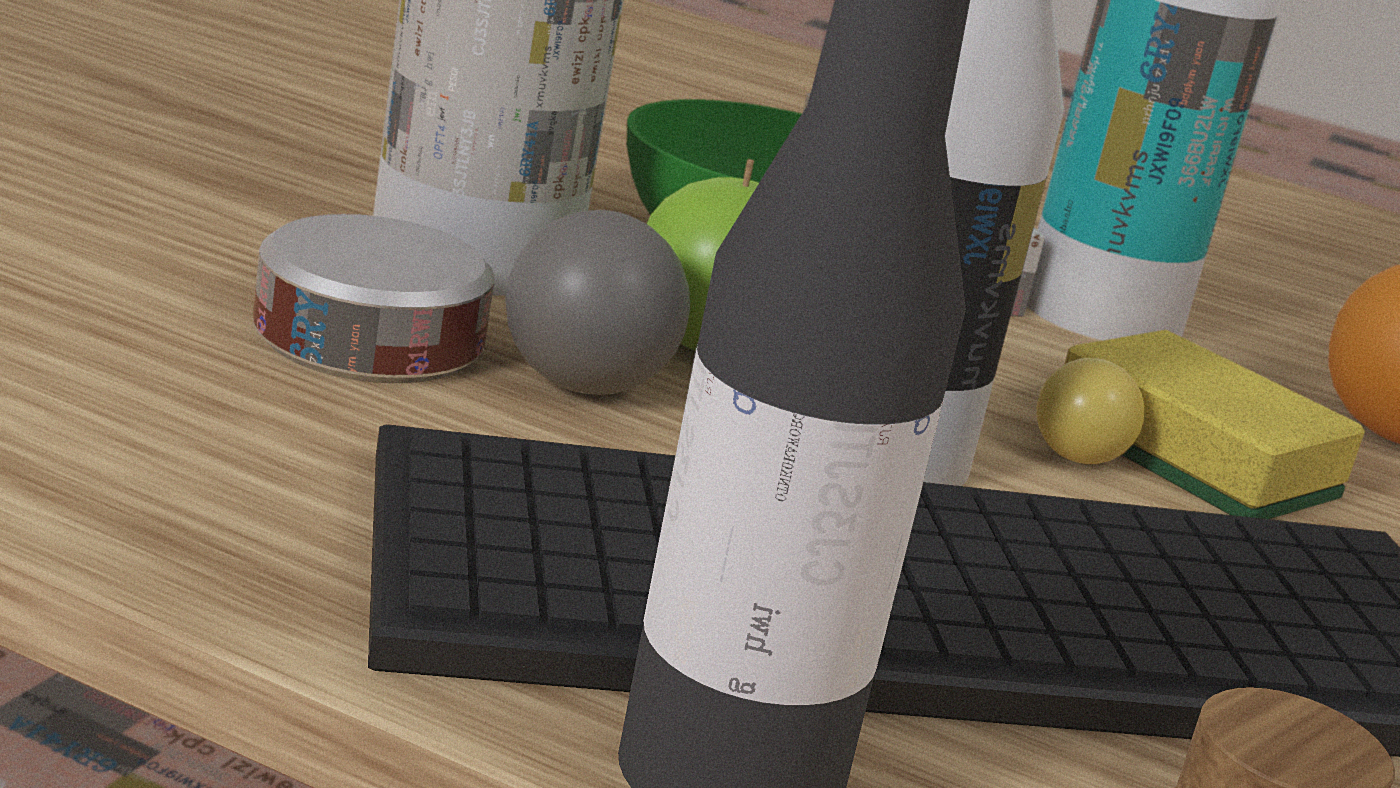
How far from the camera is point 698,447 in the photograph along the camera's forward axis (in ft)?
1.533

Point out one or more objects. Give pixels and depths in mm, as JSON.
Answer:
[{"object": "keyboard", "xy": [965, 610], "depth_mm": 589}, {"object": "sponge", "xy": [1229, 428], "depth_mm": 728}]

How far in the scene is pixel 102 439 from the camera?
2.054 feet

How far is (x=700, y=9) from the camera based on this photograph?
4.884m

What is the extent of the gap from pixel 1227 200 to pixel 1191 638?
60.4 centimetres

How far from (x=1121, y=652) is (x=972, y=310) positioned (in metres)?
0.140

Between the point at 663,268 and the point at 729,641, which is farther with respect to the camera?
the point at 663,268

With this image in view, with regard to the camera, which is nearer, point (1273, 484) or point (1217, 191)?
point (1273, 484)

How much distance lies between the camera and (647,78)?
1.167 meters

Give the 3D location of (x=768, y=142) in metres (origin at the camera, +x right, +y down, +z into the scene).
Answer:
(0.032, -0.119, 0.940)

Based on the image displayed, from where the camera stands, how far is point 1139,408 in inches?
28.98

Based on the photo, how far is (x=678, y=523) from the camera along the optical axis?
1.566 feet

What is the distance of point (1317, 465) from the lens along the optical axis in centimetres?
74.1

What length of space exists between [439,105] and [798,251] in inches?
14.34

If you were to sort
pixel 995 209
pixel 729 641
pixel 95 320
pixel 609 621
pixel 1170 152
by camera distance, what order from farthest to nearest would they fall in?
pixel 1170 152
pixel 95 320
pixel 995 209
pixel 609 621
pixel 729 641

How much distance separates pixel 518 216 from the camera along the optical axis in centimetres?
79.0

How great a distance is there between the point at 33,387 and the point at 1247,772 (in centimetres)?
39.8

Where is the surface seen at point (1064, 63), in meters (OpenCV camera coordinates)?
(0.931, -0.844, 5.081)
